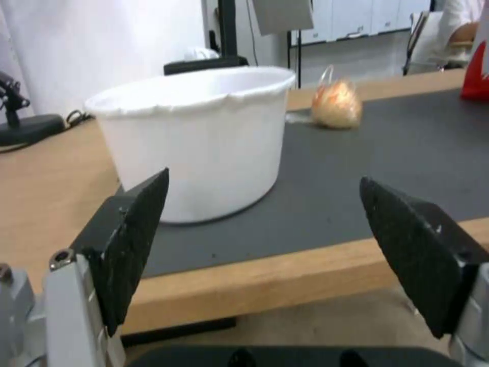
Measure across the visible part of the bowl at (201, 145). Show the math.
Real size ≈ 17.3 cm
Endpoints: (112, 158), (283, 135)
Apparent size = sqrt((283 - 112)^2 + (158 - 135)^2) = 173 px
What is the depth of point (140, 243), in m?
0.100
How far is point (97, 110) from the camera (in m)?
0.210
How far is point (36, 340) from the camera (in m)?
0.070
